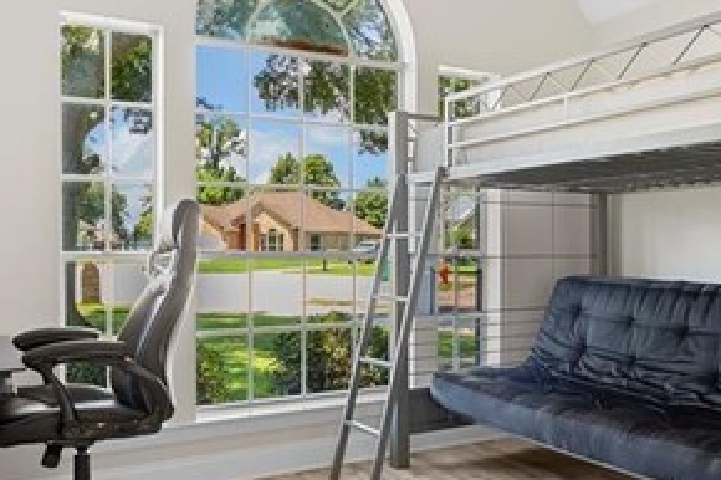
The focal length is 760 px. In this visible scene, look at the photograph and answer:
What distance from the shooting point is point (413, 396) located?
3.83 metres

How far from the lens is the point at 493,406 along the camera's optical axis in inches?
131

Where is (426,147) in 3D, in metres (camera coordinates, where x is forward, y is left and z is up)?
(3.80, -0.34, 0.45)

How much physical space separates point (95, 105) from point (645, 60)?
2854mm

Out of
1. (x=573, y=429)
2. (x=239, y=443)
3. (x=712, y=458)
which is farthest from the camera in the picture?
(x=239, y=443)

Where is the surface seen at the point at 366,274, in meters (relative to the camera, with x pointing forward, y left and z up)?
(4.04, -0.04, -0.19)

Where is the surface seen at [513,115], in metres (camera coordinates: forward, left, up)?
(3.10, -0.63, 0.50)

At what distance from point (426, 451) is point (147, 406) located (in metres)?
1.84

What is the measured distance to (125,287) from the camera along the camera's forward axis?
3.42m

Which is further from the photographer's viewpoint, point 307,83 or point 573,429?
point 307,83

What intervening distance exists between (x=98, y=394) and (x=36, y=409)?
26 cm

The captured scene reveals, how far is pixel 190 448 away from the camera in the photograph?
11.2 feet

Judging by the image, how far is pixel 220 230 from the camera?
3681mm

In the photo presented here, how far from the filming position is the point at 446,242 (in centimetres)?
425

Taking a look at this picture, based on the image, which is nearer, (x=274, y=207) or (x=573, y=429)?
(x=573, y=429)

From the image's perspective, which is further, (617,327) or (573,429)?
(617,327)

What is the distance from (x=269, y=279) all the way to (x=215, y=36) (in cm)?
120

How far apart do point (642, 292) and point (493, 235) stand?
979 mm

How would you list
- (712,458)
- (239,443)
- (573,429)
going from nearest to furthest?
(712,458), (573,429), (239,443)

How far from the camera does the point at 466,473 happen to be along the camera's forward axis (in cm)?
359

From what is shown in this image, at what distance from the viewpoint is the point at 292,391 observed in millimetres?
3853

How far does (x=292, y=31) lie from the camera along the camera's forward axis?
12.8 feet

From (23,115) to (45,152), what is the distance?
17 cm
